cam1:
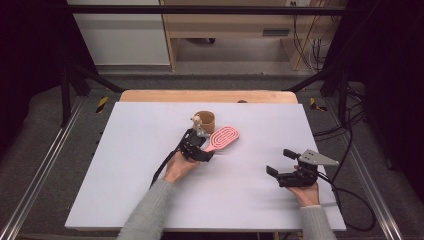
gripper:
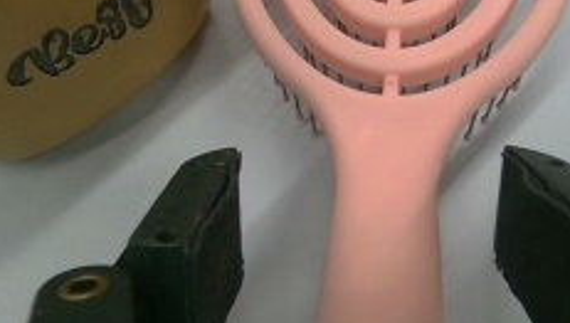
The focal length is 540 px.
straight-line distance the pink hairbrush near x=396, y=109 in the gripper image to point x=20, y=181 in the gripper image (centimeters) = 9.6
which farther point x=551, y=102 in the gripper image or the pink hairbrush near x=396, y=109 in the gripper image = point x=551, y=102 in the gripper image
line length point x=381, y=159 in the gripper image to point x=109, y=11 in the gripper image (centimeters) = 6.3
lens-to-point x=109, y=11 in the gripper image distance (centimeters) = 10.9
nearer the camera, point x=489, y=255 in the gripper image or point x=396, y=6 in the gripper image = point x=396, y=6 in the gripper image
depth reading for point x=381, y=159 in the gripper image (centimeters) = 8.7
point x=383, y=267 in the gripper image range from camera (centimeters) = 8.0
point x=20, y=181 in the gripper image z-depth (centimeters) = 13.5
